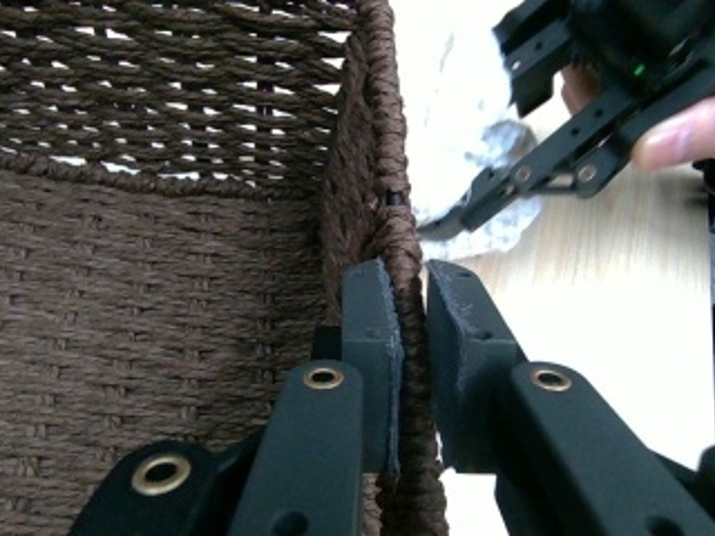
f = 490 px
Which is farther away in this picture, point (414,356) or the wicker basket seen at (115,291)?
a) the wicker basket seen at (115,291) b) point (414,356)
-> a
Could you work out the distance between point (414,356) and the wicker basket seen at (115,291)?
a) 0.172 meters b) 0.041 meters c) 0.084 meters d) 0.020 meters
-> a
What's the camera's distance to point (481,438)?
a) 0.037 meters b) 0.078 meters c) 0.018 meters
-> b
Quick one: depth of point (124,213)?
a) 0.138 meters b) 0.232 meters c) 0.082 meters
-> b
